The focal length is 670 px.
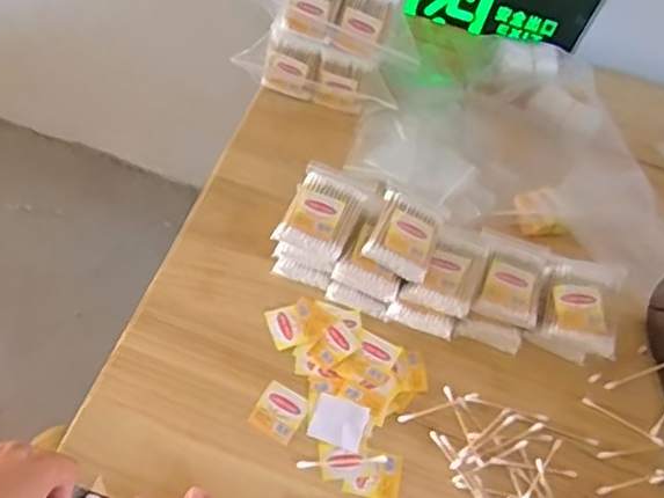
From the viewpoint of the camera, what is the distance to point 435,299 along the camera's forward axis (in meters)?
0.578

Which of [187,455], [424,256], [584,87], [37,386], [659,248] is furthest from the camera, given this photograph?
[37,386]

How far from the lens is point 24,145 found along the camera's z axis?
51.03 inches

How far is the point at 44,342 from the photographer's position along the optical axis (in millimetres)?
1079

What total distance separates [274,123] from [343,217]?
189 millimetres

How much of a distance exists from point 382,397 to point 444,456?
6.7cm

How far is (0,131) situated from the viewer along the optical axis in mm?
1314

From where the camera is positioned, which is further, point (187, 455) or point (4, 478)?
point (187, 455)

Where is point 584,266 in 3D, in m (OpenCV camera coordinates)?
(0.226, 0.016, 0.614)

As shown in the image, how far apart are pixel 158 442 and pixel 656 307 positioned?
0.472 m

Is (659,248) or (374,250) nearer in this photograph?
(374,250)

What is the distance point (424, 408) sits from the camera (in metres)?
0.570

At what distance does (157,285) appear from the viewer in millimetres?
597

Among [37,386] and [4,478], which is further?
[37,386]

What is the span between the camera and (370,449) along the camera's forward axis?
54.2 centimetres

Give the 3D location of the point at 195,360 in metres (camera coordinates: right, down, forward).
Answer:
(-0.117, 0.095, 0.566)

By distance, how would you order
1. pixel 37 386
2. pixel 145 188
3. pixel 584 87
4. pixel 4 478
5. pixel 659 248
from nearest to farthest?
pixel 4 478, pixel 659 248, pixel 584 87, pixel 37 386, pixel 145 188

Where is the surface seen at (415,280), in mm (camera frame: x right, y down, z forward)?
(70, 27, 570)

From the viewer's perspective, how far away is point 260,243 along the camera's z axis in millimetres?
645

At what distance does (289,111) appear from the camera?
0.733 metres

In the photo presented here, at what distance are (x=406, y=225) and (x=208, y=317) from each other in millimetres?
194

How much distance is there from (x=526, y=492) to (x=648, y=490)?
10.3 centimetres

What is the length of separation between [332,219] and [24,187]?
0.891 meters
